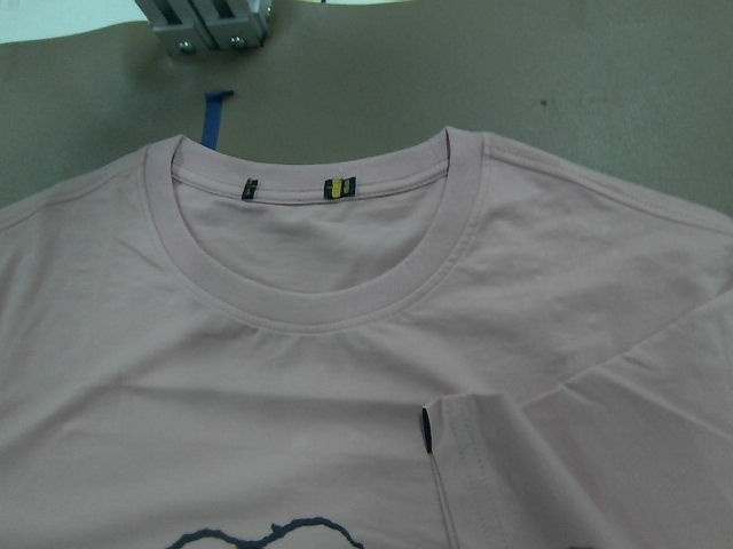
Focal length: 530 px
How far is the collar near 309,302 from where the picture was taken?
It's about 262 millimeters away.
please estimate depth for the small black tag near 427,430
Depth: 233 millimeters.
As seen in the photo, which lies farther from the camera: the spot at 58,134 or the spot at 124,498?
The spot at 58,134 is deeper.
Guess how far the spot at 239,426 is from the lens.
The spot at 239,426 sits about 249 millimeters away.
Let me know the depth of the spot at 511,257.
Roughly 252 millimeters.
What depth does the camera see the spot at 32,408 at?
270 millimeters from the camera.
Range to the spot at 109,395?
About 265 millimeters from the camera.
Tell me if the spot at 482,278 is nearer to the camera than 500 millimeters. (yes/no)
yes
